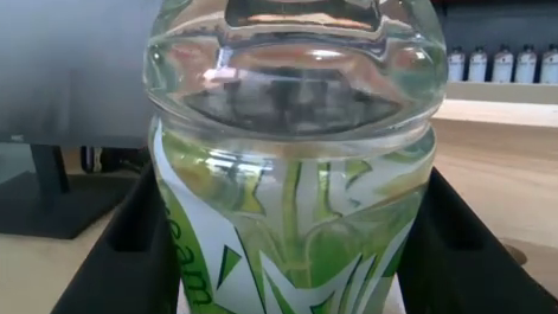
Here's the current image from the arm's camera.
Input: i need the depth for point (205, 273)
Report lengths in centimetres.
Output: 8.3 centimetres.
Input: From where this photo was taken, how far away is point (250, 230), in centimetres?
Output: 7.4 centimetres.
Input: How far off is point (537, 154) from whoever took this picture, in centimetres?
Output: 41.9 centimetres.
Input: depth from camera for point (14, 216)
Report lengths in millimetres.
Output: 507 millimetres.
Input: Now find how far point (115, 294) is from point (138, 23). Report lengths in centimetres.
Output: 46.8 centimetres.
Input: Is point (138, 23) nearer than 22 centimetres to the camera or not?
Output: No.
